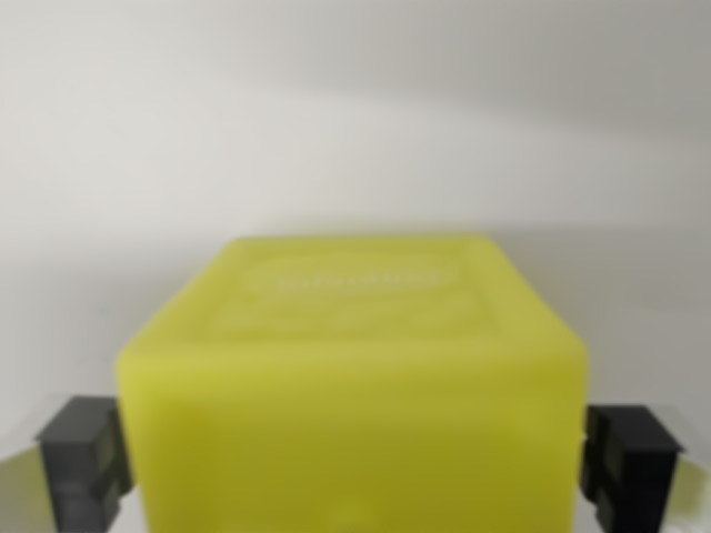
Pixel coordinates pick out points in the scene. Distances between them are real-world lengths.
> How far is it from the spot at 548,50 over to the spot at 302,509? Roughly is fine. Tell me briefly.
The spot at 548,50 and the spot at 302,509 are 9cm apart.
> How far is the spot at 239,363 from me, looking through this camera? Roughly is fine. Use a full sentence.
From where the picture was taken, the spot at 239,363 is about 7cm away.
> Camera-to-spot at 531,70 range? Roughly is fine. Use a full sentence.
The distance from the camera to the spot at 531,70 is 11cm.
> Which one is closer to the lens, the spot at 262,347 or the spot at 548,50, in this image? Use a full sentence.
Looking at the spot at 262,347 and the spot at 548,50, what sits nearer the lens is the spot at 262,347.
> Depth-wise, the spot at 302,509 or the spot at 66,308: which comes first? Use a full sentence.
Between the spot at 66,308 and the spot at 302,509, the nearer to the camera turns out to be the spot at 302,509.
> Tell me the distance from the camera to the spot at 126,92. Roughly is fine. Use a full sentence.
The distance from the camera to the spot at 126,92 is 11cm.
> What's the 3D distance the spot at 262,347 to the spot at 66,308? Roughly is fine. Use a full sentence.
The 3D distance between the spot at 262,347 and the spot at 66,308 comes to 7cm.
